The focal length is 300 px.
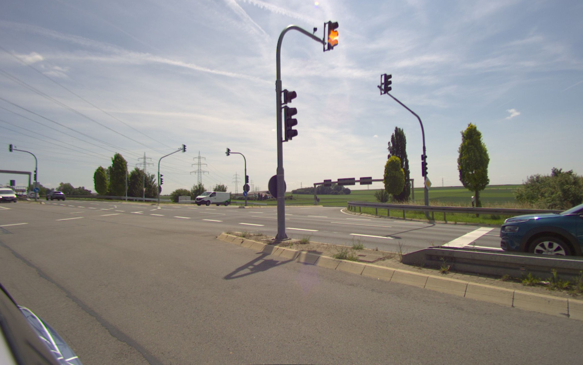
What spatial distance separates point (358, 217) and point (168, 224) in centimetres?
1255

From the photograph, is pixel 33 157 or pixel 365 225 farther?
pixel 33 157

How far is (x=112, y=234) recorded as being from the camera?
1039cm

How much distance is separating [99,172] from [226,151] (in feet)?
156

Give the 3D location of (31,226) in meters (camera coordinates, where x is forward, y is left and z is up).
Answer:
(13.20, 11.14, -1.92)

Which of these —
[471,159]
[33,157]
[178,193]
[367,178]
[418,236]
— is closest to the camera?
[418,236]

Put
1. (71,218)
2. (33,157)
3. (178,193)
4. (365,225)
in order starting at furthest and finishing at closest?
(178,193)
(33,157)
(71,218)
(365,225)

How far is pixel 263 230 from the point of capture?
12015mm

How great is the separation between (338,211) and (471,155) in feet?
41.0

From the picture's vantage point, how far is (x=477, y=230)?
12770 millimetres

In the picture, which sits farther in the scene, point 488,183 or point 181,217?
point 488,183

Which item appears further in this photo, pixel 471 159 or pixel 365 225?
pixel 471 159

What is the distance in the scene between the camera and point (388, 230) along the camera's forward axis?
12.2 m

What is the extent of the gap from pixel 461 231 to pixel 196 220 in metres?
12.7

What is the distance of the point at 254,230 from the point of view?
12083 millimetres

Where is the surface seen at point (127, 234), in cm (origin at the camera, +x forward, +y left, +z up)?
(1035, 546, -177)

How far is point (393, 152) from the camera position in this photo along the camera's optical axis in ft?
141

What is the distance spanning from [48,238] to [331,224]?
1098cm

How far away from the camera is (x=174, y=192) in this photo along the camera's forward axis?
3088 inches

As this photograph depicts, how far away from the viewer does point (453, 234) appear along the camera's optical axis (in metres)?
10.9

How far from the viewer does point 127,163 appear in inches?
2463

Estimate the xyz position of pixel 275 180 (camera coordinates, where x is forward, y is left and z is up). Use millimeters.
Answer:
(7812, 305, 26)

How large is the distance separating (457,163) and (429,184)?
4.10m
